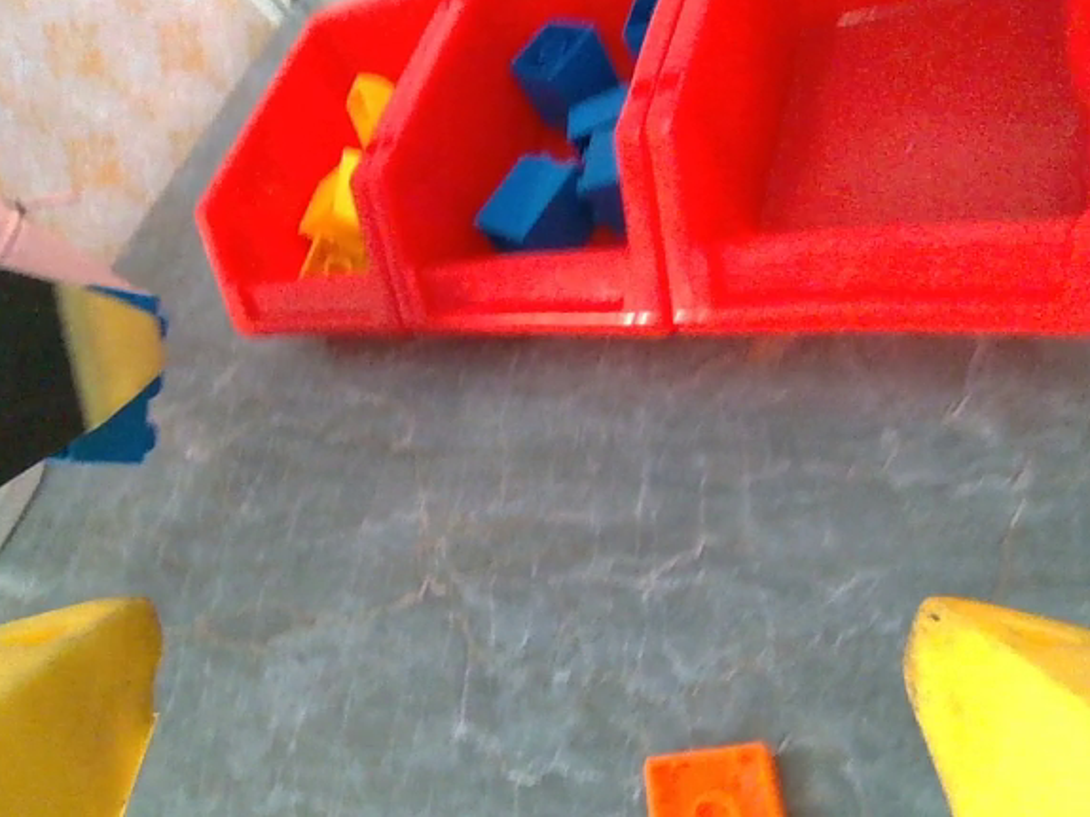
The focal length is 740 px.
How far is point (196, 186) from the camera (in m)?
0.581
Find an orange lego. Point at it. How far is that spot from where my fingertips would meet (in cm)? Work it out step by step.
Where the fingertips would meet: pixel (535, 634), depth ≈ 9.3 cm
Orange lego: pixel (713, 785), depth ≈ 18.7 cm
Ahead = object depth − fingertip depth = 18.7 − 9.3 = 9.4 cm
Right of the fingertips ≈ 4.6 cm
Down from the fingertips ≈ 7.4 cm
Total distance = √(ahead² + right² + down²) = √(9.4² + 4.6² + 7.4²) = 12.8 cm
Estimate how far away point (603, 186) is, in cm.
28.8
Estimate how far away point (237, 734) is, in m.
0.285
